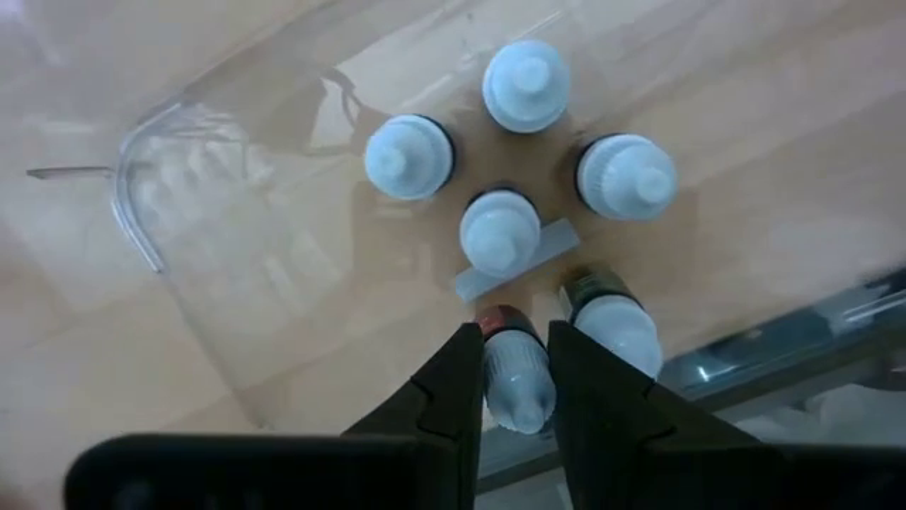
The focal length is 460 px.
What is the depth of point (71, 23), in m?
0.132
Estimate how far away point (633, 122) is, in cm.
12.5
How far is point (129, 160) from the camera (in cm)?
14.1
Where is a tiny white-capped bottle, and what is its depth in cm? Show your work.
Location: (527, 72)
Endpoints: (526, 40), (526, 132)
Span in pixels = 132 - 40 = 92 px
True span ≈ 1.7 cm
Depth = focal length * true span / span in pixels = 460 * 1.7 / 92 = 8.5 cm
